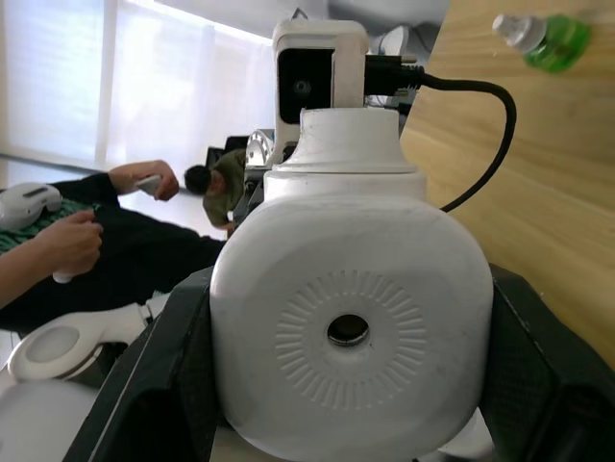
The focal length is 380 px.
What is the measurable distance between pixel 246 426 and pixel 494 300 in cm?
5.7

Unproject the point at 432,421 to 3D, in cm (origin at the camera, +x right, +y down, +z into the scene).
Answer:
(2.5, 3.8, 7.6)

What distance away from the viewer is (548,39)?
33.1 centimetres

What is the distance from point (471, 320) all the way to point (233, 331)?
46mm

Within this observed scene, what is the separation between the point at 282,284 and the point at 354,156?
30 millimetres

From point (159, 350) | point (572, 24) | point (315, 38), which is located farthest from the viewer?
point (572, 24)

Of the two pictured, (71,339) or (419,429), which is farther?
(71,339)

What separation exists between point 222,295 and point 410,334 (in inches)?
1.47

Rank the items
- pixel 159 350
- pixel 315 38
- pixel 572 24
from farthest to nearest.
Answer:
pixel 572 24, pixel 315 38, pixel 159 350

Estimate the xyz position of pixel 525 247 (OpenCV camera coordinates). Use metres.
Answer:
(0.207, 0.014, 0.357)

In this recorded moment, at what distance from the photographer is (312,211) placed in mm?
71

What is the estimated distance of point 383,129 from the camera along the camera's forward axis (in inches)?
3.10

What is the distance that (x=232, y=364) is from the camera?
74mm

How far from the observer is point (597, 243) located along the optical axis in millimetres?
292

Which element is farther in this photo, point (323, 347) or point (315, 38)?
point (315, 38)

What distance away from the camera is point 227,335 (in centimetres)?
7.3

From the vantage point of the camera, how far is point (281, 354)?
0.243ft

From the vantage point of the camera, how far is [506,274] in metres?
0.080

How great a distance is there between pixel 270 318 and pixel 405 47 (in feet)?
2.968

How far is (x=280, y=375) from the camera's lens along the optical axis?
0.245 feet

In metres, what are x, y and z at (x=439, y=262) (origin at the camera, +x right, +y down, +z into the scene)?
(0.024, 0.005, 0.070)

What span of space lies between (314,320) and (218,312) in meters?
0.019
